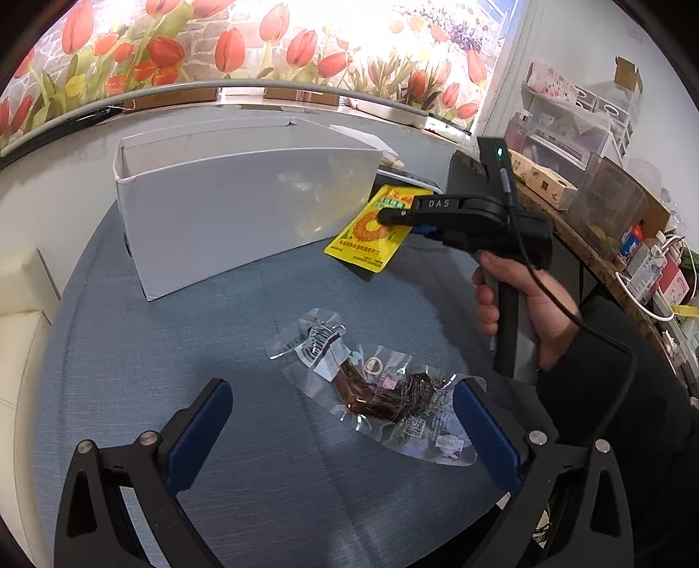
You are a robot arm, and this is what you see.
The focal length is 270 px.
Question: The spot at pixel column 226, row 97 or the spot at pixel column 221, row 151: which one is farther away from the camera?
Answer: The spot at pixel column 226, row 97.

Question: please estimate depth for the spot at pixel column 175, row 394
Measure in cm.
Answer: 15.6 cm.

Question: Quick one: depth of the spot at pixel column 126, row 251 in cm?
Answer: 23.5 cm.

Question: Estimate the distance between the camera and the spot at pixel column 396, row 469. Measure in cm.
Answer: 15.8 cm.

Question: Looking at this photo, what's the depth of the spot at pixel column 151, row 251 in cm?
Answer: 17.5 cm.

